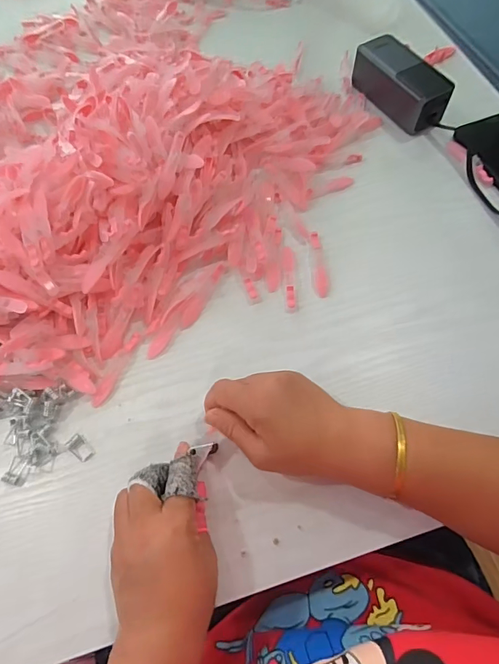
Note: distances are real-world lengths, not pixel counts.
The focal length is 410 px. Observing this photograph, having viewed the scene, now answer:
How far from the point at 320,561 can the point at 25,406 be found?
11.23 inches

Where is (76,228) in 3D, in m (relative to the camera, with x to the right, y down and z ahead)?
(-0.165, -0.099, 0.390)

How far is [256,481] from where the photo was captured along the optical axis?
341mm

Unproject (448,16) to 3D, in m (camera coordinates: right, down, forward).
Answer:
(0.874, -1.388, 1.797)

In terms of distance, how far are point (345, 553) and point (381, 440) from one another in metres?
0.100

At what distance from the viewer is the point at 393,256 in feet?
1.403

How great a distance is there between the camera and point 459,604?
1.209 ft

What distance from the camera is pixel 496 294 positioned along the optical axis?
1.340 feet

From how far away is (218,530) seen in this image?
0.328 meters

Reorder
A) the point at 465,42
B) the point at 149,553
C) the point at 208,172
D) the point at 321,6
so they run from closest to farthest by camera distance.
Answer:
the point at 149,553
the point at 208,172
the point at 321,6
the point at 465,42

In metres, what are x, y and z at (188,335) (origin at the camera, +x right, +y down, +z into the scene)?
(-0.060, 0.004, 0.401)

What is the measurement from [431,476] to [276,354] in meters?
0.171

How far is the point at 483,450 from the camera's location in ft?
0.971

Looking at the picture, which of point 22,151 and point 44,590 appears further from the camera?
point 22,151

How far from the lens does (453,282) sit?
0.416 meters

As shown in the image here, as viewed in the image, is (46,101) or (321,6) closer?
(46,101)

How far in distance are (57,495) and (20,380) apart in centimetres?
10.9

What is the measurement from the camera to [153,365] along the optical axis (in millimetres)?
392

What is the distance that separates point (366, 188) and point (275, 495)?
0.346 metres

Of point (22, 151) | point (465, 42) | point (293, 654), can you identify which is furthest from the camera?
point (465, 42)

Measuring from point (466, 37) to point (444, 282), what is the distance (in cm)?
197.5

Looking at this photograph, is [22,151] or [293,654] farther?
[22,151]

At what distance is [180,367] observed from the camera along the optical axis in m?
0.389
